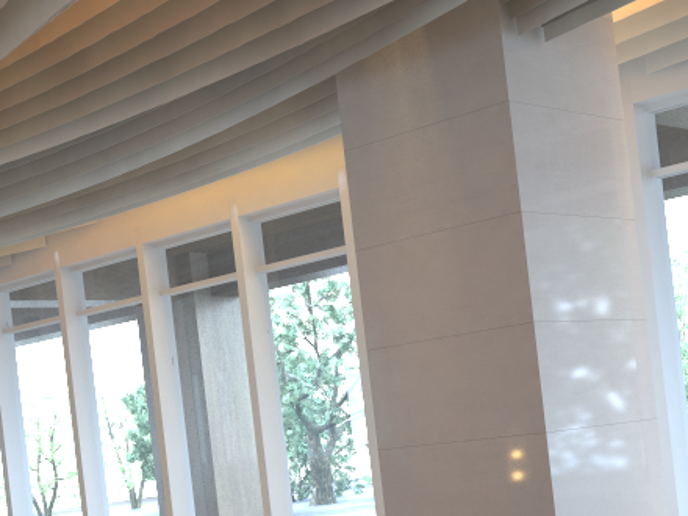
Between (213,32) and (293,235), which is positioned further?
(293,235)

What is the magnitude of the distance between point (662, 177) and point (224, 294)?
4686mm

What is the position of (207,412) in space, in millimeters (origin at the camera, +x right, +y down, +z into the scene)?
(-1344, 1505, 13522)

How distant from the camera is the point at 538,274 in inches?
314

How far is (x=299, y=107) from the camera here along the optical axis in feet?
32.5

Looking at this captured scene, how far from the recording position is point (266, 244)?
42.7ft

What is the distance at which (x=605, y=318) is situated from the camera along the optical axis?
8.44 meters

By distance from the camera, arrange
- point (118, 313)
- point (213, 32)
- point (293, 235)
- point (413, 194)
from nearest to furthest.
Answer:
point (213, 32) → point (413, 194) → point (293, 235) → point (118, 313)

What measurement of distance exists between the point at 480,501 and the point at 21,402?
8.76m

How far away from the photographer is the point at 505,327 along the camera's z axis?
7.99 meters

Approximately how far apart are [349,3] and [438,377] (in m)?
2.25

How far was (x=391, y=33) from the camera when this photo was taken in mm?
7957

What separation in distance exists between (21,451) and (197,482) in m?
2.97

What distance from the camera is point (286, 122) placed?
1013 cm

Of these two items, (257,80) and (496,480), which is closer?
(496,480)

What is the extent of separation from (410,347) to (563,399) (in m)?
1.01

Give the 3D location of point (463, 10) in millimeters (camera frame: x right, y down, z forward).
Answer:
(678, -1399, 8253)

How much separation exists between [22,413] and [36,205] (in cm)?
403

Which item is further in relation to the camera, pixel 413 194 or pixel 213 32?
pixel 413 194

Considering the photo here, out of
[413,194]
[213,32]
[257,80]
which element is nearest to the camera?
[213,32]

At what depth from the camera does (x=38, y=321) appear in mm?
15240

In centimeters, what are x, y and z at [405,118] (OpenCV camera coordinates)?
(36, -82, 851)

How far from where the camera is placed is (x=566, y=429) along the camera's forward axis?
7941 mm
